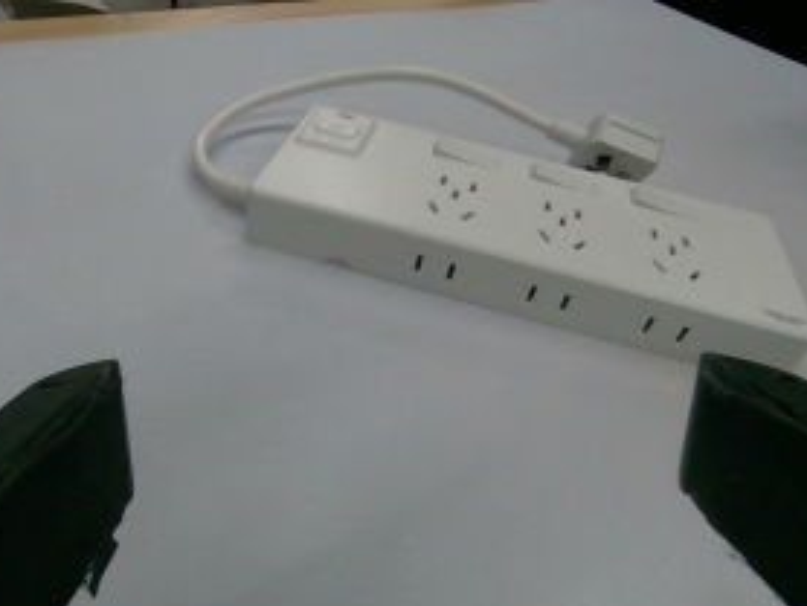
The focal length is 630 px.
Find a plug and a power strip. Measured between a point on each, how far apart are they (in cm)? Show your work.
Plug: pixel (619, 149), depth ≈ 29.6 cm
Power strip: pixel (637, 265), depth ≈ 23.6 cm
Difference in the image plane ≈ 6.6 cm
Depth difference = 29.6 − 23.6 = 6.0 cm
Straight-line distance = √(difference in the image plane² + depth difference²) = √(6.6² + 6.0²) = 8.9 cm
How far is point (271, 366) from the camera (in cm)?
20.9
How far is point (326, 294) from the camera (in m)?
0.239
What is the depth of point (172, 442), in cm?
18.3
